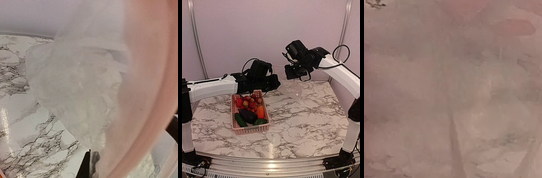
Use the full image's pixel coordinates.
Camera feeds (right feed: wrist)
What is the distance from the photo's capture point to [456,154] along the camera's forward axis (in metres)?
0.364

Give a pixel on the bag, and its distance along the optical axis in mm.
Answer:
(469,84), 384 mm

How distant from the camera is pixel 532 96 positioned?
0.378 m

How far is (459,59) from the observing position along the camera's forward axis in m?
0.392

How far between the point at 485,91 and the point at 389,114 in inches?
4.73

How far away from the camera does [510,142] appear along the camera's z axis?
1.198ft

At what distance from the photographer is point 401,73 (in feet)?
1.269

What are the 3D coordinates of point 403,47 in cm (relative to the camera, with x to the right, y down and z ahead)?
(-6.4, -5.3, 39.5)

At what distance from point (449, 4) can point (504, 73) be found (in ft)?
0.391

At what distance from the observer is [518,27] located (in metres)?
0.399

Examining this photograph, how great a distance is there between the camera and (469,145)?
36.6 centimetres

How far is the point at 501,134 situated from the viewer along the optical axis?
0.368 metres

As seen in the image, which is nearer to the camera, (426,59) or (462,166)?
(462,166)

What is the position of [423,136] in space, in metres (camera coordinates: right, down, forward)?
(-0.036, 0.057, 0.369)

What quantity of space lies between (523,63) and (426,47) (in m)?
0.125

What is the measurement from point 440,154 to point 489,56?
136 mm

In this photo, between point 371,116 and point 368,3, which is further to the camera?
point 368,3

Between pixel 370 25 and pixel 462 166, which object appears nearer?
pixel 462 166
